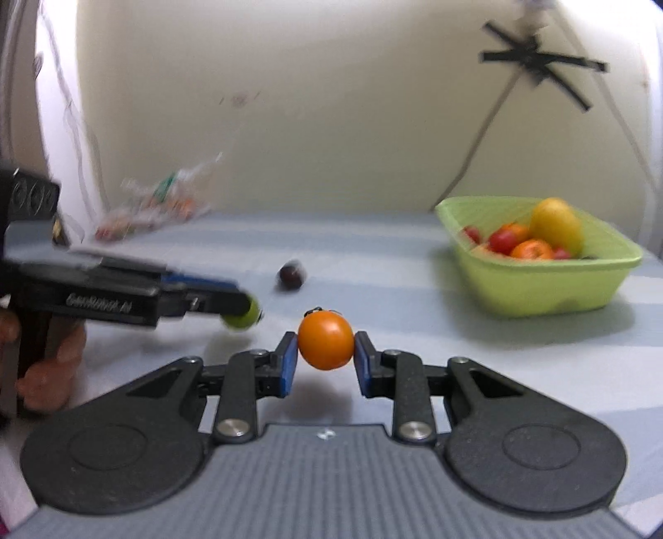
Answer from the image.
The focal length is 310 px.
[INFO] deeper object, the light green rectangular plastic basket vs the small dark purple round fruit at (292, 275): the small dark purple round fruit
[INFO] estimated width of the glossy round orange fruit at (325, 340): 25 mm
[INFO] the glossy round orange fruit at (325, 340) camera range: 133 mm
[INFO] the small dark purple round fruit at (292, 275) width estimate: 24 mm
